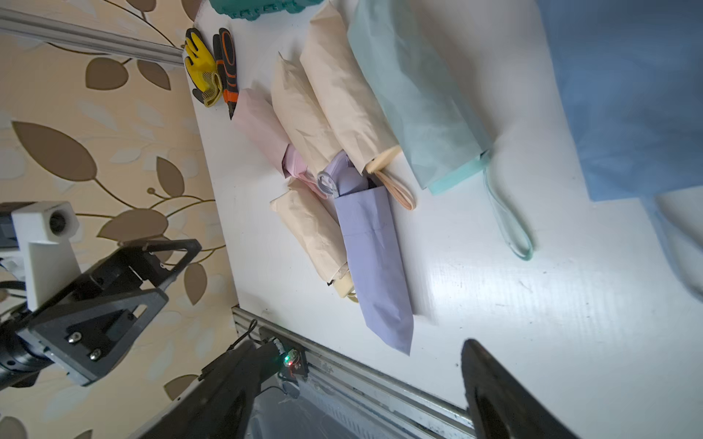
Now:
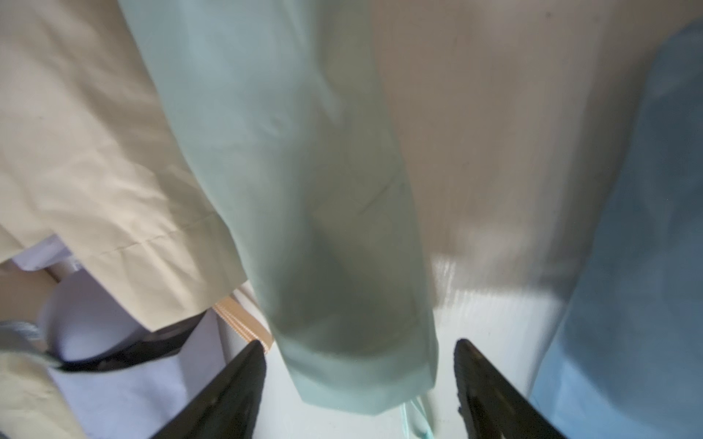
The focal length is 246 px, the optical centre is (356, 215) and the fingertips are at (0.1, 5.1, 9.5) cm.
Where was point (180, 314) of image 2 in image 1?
[373, 155]
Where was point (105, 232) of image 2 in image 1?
[351, 137]
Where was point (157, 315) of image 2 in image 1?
[367, 158]
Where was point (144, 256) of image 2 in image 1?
[362, 137]
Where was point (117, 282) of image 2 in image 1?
[355, 152]
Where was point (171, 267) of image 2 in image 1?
[370, 138]
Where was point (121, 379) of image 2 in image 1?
[357, 197]
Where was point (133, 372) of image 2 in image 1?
[360, 194]
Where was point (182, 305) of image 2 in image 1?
[373, 151]
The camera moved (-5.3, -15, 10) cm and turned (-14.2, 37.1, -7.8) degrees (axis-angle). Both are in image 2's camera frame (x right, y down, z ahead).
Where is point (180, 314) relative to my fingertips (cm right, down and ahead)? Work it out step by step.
In image 1: (373, 155)
Lens distortion: small
Without the rotation = (373, 155) rotated by (14.2, -37.1, 7.8) degrees = (204, 54)
Shift in y = 54 - 314 = -260 px
Pixels from centre = 54 - 215 = -161 px
Depth = (focal length * move down - pixels from centre * move ahead) / shift = (246 * (-15) - (-161) * 10) / (-260) = (-3690 - (-1610)) / (-260) = -2080 / (-260) = 8.0 cm
Right of the camera ≈ -5.7 cm
Down from the camera ≈ 3.0 cm
From the fingertips = (right, down, depth) - fingertips = (-5.7, 3.0, 8.0) - (0.1, 5.1, 9.5) = (-5.8, -2.1, -1.5) cm
Between the fingers? no
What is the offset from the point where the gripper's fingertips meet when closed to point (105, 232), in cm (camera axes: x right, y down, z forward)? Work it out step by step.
In image 1: (351, 137)
Lens distortion: small, but non-square pixels can throw off triangulation
Estimated depth ≈ 8.2 cm
Right of the camera = (x - centre x) * depth / focal length = (105 - 356) * 8.2 / 246 = -8.4 cm
Down from the camera = (y - centre y) * depth / focal length = (232 - 215) * 8.2 / 246 = 0.6 cm
From the fingertips = (right, down, depth) - fingertips = (-8.4, 0.6, 8.2) - (0.1, 5.1, 9.5) = (-8.5, -4.5, -1.3) cm
Between the fingers? no
